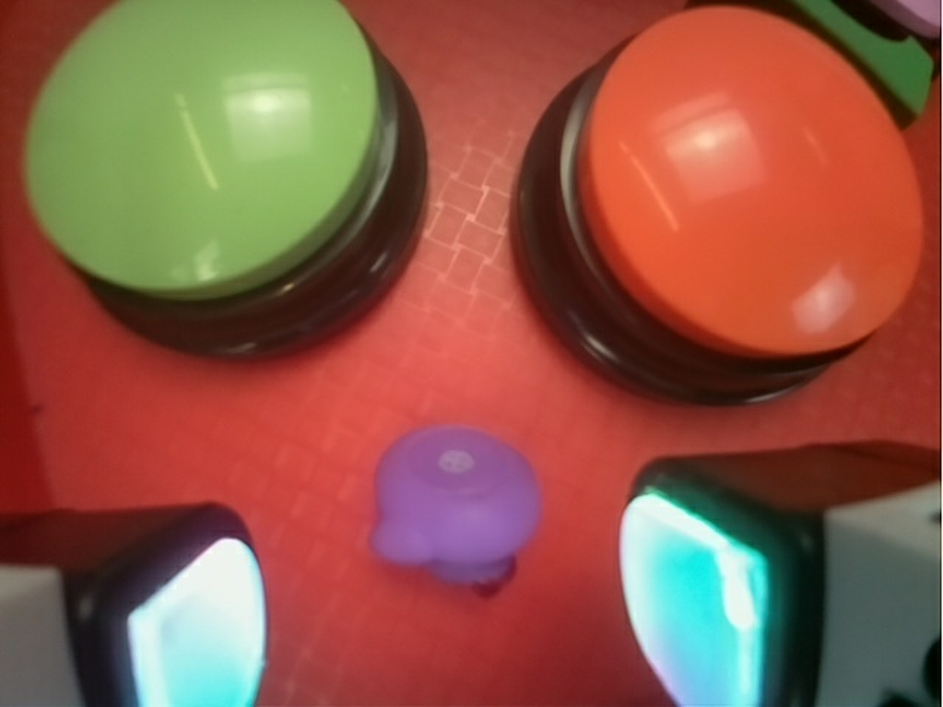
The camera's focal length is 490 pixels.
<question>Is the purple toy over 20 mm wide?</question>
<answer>yep</answer>
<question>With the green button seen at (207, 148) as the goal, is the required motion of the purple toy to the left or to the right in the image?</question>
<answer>left</answer>
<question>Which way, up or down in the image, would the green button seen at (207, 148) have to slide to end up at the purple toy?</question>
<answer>down</answer>
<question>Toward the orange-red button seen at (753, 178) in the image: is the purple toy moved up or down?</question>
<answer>up</answer>
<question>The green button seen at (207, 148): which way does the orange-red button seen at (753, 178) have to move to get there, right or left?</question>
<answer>left</answer>
